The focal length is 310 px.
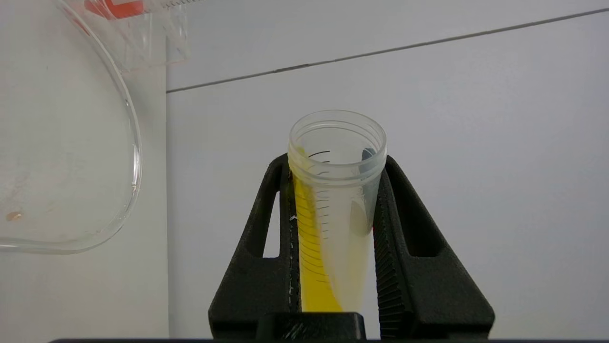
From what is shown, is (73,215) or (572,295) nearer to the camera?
(73,215)

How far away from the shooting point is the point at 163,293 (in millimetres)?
320

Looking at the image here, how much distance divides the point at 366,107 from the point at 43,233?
0.335 meters

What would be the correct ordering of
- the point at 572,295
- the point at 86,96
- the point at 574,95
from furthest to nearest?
the point at 574,95 → the point at 572,295 → the point at 86,96

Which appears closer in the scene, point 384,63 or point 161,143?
point 161,143

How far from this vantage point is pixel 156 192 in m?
0.345

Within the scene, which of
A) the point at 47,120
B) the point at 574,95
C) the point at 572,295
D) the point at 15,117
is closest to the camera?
the point at 15,117

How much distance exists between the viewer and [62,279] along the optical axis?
20.1 centimetres

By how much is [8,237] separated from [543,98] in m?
0.511

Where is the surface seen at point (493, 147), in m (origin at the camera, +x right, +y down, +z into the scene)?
(0.219, -0.033, 0.361)

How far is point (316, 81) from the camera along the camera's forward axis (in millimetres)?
410

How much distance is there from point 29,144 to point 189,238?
19.2 cm

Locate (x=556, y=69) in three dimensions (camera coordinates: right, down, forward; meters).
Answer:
(0.309, -0.131, 0.380)

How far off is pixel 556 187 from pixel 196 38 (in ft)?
1.638

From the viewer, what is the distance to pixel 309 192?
0.092 m

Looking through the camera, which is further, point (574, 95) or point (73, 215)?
point (574, 95)

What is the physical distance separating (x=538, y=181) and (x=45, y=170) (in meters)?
0.457

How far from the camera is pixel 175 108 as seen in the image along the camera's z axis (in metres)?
0.414

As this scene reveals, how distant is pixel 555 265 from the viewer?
31.9cm

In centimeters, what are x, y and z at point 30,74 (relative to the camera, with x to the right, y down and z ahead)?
(-18.5, -6.8, 20.6)

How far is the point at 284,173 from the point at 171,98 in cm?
37.9

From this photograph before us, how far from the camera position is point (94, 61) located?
27.7 cm

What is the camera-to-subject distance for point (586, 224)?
0.328m
